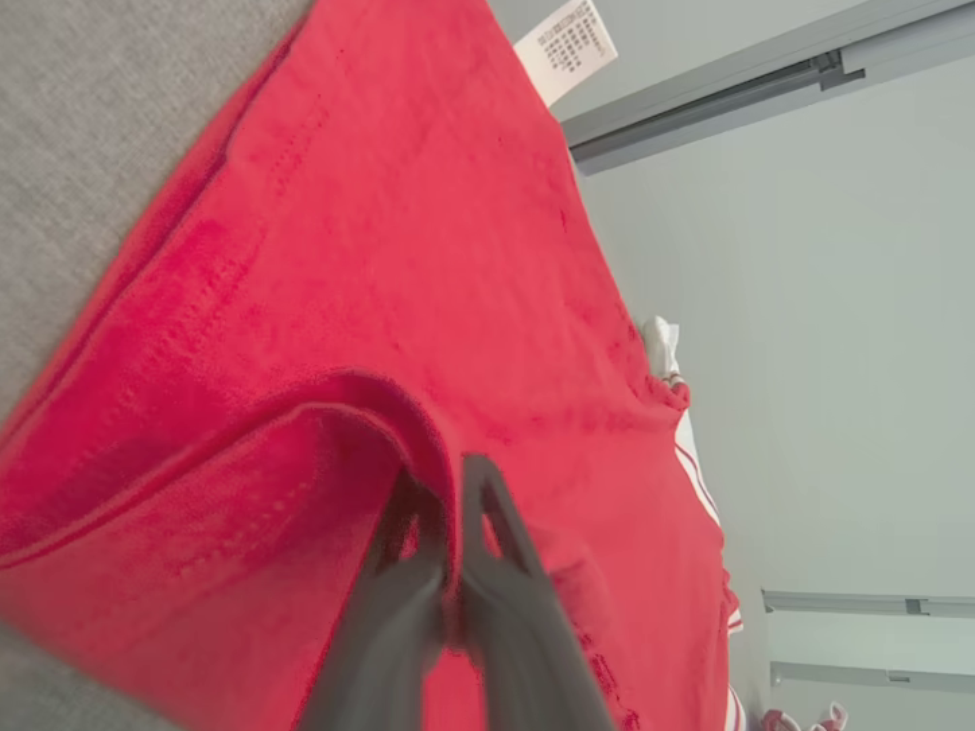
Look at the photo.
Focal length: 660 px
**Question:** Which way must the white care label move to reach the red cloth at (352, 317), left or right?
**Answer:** left

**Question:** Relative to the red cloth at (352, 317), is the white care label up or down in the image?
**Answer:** up

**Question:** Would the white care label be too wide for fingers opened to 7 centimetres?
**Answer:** No.

